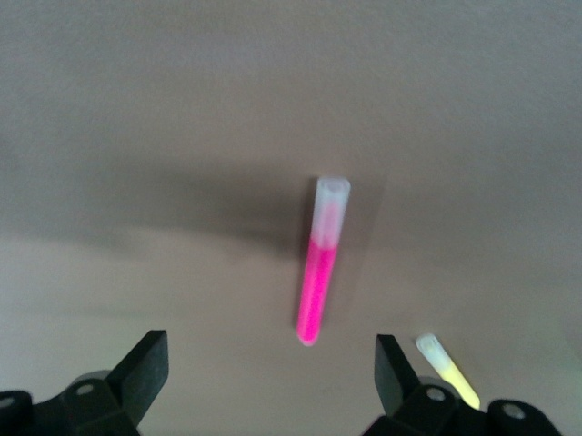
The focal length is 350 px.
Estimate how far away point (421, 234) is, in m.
0.195
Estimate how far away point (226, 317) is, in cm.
24.5
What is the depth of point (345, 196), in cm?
17.7
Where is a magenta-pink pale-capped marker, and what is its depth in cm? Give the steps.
Pixel: (319, 272)
Opposite edges: (306, 259), (334, 263)
Size in pixels = sqrt((334 - 306)^2 + (263 - 259)^2) = 28 px
Physical size: about 1.7 cm
Depth = focal length * physical size / size in pixels = 350 * 1.7 / 28 = 21.2 cm
